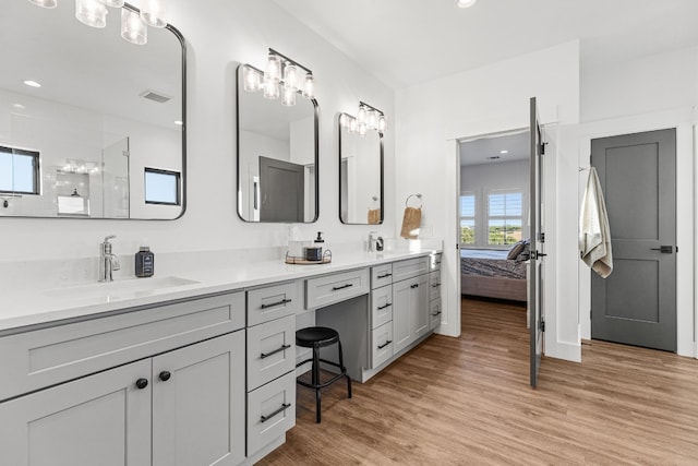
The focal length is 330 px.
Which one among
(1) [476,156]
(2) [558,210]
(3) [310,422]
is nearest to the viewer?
(3) [310,422]

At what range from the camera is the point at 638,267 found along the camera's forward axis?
325 centimetres

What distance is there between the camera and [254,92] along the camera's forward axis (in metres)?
2.26

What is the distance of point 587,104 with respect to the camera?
3496 mm

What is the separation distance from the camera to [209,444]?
1.37 meters

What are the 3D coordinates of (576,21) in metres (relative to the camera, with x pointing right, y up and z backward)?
(1.81, 1.68, -2.67)

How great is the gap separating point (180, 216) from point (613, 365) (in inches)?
139

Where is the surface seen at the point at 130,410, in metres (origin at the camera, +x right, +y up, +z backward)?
(-0.74, -0.60, -1.14)

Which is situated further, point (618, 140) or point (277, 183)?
point (618, 140)

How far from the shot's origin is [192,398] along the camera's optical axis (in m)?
1.31

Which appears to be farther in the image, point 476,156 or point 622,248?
point 476,156

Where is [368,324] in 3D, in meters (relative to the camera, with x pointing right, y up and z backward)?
(0.14, -0.67, -2.44)

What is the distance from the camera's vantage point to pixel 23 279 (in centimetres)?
135

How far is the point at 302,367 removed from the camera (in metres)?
2.57

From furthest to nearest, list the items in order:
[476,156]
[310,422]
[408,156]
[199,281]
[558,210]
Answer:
1. [476,156]
2. [408,156]
3. [558,210]
4. [310,422]
5. [199,281]

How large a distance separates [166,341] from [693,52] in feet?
15.3

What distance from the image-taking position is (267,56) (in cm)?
236

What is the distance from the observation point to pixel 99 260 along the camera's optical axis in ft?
5.05

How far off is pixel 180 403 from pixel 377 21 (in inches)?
112

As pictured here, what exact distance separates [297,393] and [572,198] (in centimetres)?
282

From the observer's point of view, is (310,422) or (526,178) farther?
(526,178)

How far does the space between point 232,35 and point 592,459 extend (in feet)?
10.2

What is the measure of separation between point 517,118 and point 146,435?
355 centimetres
